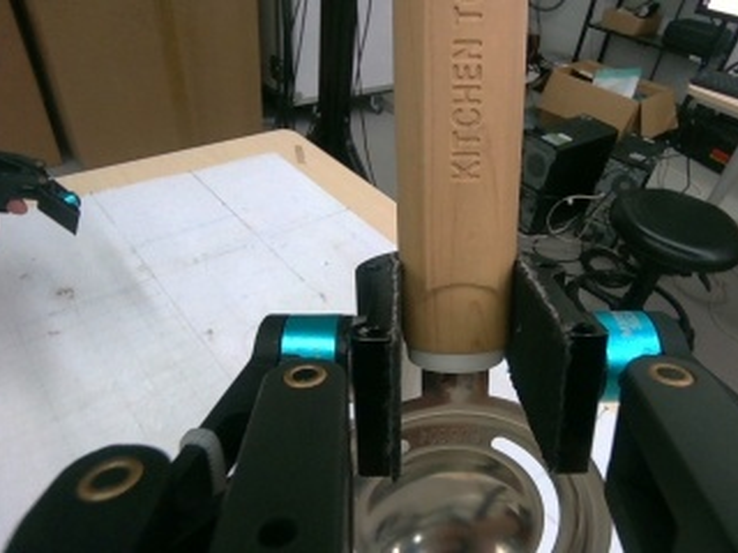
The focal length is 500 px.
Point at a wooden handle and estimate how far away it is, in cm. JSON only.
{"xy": [460, 38], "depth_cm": 8.4}
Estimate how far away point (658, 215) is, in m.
1.209
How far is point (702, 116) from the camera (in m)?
2.630
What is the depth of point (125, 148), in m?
1.857
